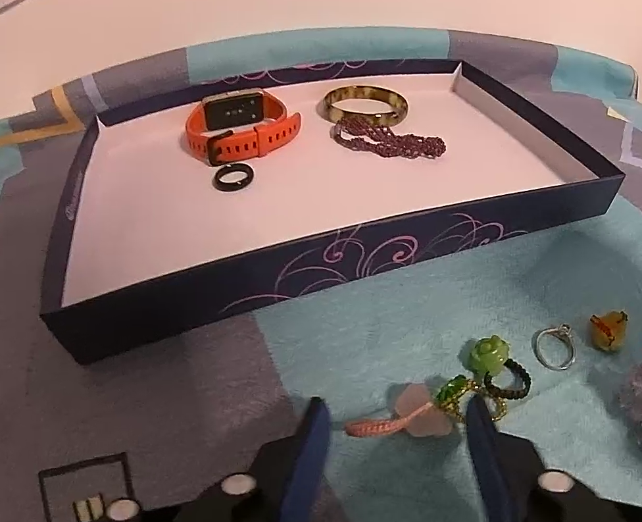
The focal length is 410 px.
the point at 565,99–the point at 623,469 distance (inches) = 14.7
the point at 445,251–the point at 250,382 distance (inches) = 4.0
the point at 121,58–the point at 564,347 distance (inches) = 15.0
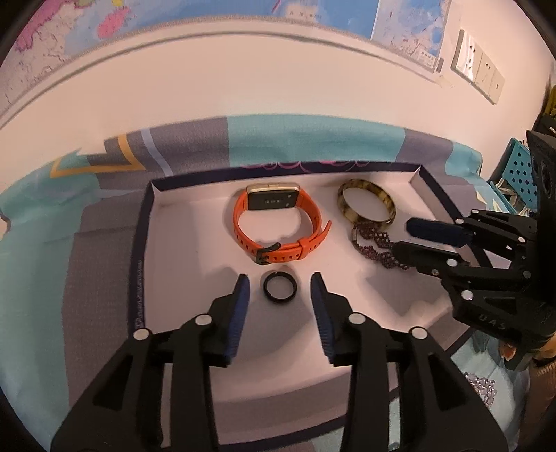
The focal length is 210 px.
the point at 346,123–the point at 130,94 distance (inches) = 9.9
the point at 189,227–the point at 202,346 distance (inches) = 4.4
the point at 152,166–the point at 391,275 distance (inches) = 10.2
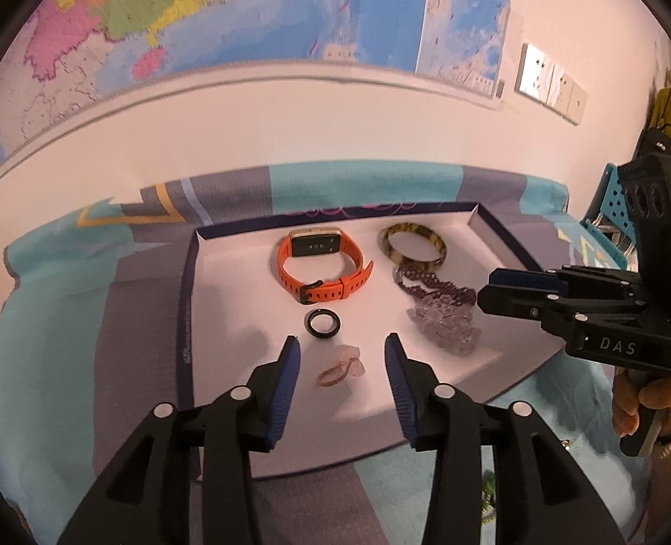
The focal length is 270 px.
the point at 515,332–the point at 120,347 distance (inches) = 12.4
the point at 263,331–the point at 129,171 distance (inches) = 9.1
the point at 551,394–the point at 411,302 distance (inches) = 5.8
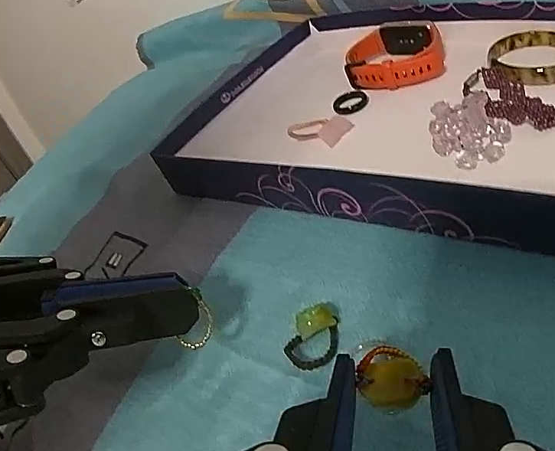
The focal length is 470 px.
the point at 242,142–the point at 38,132 distance (inches) = 50.0
the point at 495,338–the point at 151,217 distance (inches) = 8.8
the point at 337,88–the point at 543,109 distance (inches) = 5.8
